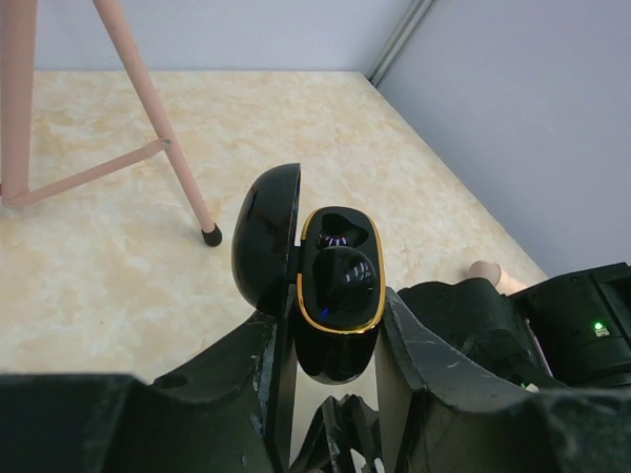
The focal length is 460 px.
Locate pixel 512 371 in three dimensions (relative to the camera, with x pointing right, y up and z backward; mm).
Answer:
(112, -77, -252)

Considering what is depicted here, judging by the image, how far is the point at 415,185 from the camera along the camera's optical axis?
0.795m

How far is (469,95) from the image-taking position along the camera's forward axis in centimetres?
90.0

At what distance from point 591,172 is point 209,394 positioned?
889 mm

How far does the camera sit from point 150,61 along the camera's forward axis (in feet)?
2.119

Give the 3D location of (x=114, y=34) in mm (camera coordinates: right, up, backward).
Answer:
(-132, 133, -304)

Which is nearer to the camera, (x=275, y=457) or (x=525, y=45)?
(x=275, y=457)

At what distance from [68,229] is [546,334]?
16.62 inches

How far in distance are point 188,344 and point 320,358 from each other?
0.338m

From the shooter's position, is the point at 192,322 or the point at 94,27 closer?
the point at 192,322

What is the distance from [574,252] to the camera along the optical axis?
2.748 feet

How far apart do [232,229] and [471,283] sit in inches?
13.24

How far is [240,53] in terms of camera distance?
2.424ft

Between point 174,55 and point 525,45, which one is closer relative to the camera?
point 174,55

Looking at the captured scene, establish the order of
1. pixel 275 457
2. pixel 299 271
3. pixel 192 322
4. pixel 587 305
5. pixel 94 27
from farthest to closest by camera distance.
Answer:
pixel 94 27, pixel 192 322, pixel 587 305, pixel 299 271, pixel 275 457

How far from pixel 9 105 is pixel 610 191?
857mm

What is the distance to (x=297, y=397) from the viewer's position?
1.451ft

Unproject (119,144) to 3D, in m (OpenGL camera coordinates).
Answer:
(-0.228, 0.107, -0.539)

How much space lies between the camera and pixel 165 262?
0.470 m

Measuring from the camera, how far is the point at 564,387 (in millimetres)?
259

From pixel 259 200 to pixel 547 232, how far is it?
34.57 inches

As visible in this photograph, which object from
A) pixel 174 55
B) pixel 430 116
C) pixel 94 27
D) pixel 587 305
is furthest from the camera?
pixel 430 116

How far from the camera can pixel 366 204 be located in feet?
2.275
